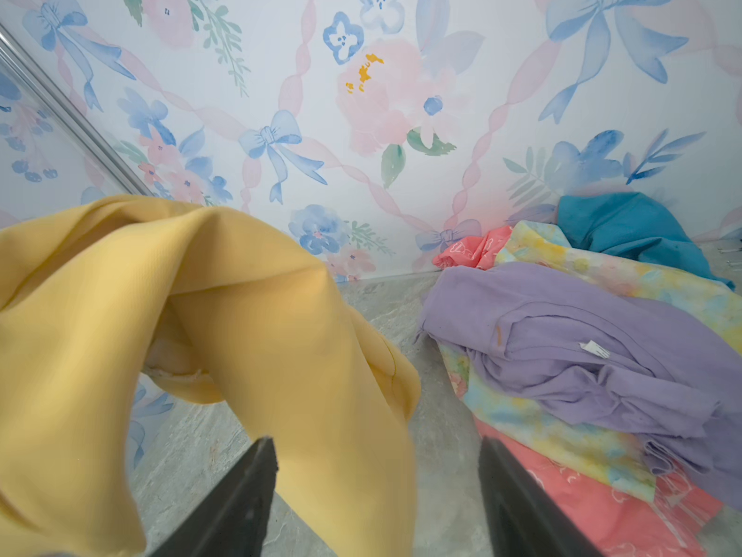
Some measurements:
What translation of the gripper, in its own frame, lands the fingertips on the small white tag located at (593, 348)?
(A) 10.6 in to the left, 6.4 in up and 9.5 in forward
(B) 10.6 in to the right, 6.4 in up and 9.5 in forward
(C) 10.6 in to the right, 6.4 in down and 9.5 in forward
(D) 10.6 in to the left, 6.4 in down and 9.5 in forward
C
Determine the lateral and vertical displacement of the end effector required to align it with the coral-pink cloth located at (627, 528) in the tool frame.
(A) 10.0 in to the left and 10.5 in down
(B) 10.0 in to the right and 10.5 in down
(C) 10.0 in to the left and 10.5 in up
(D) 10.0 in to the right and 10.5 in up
B
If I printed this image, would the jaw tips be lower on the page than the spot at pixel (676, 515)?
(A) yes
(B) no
B
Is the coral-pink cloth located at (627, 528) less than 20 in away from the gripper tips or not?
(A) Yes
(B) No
A
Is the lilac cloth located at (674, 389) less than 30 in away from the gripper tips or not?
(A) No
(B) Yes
B
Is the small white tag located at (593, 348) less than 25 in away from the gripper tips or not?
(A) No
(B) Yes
B
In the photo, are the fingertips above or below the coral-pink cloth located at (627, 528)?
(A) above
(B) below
A
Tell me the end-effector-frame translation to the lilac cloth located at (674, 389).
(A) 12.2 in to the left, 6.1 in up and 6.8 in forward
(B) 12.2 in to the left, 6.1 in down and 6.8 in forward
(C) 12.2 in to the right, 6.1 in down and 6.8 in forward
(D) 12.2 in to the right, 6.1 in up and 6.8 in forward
C
